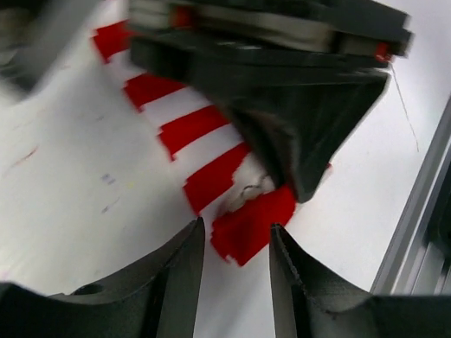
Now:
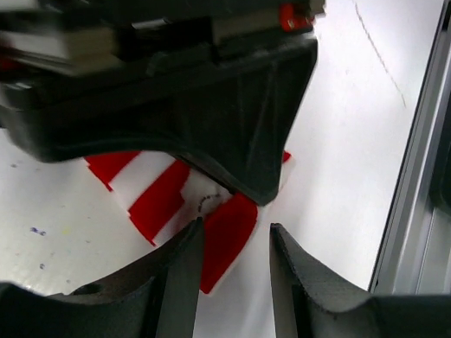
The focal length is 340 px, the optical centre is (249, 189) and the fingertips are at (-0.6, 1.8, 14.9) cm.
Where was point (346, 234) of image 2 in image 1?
[356, 246]
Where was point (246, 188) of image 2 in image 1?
[299, 181]
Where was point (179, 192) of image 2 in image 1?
[231, 174]
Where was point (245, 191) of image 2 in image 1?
[297, 184]
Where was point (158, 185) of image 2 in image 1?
[216, 164]
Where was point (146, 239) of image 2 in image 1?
[194, 211]
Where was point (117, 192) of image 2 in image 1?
[179, 162]
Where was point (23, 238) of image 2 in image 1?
[94, 182]
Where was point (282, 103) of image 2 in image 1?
[346, 116]
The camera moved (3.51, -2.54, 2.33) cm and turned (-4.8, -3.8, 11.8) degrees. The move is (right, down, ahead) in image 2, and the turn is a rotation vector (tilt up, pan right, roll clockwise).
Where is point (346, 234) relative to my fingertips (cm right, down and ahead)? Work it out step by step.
Same point in image 1: (356, 246)
Lens distortion: small
Without the rotation = (356, 246) rotated by (4.8, 3.8, -11.8) degrees = (387, 193)
Shift in x = 387 - 346 = 41 px
Pixels from centre = 387 - 249 = 138 px
Depth = (focal length * move right - pixels from centre * move ahead) / shift = (340 * 3.51 - 138 * 2.33) / 41 = (1193.4 - 321.54) / 41 = 871.86 / 41 = 21.3 cm
Right of the camera = (x - centre x) * depth / focal length = (346 - 249) * 21.3 / 340 = 6.1 cm
Down from the camera = (y - centre y) * depth / focal length = (234 - 189) * 21.3 / 340 = 2.8 cm
From the fingertips = (right, down, depth) - fingertips = (6.1, 2.8, 21.3) - (-0.6, 1.8, 14.9) = (6.7, 1.0, 6.4) cm
Between the fingers? no
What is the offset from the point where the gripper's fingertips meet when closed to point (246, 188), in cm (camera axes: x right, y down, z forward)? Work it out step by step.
Same point in image 1: (299, 181)
Lens distortion: small
Without the rotation = (299, 181) rotated by (4.8, 3.8, -11.8) degrees = (317, 140)
Shift in x = 317 - 246 = 71 px
Pixels from centre = 317 - 249 = 68 px
Depth = (focal length * move right - pixels from centre * move ahead) / shift = (340 * 3.51 - 68 * 2.33) / 71 = (1193.4 - 158.44) / 71 = 1034.96 / 71 = 14.6 cm
Right of the camera = (x - centre x) * depth / focal length = (246 - 249) * 14.6 / 340 = -0.1 cm
Down from the camera = (y - centre y) * depth / focal length = (188 - 189) * 14.6 / 340 = 0.0 cm
From the fingertips = (right, down, depth) - fingertips = (-0.1, 0.0, 14.6) - (-0.6, 1.8, 14.9) = (0.5, -1.8, -0.3) cm
Between the fingers? maybe
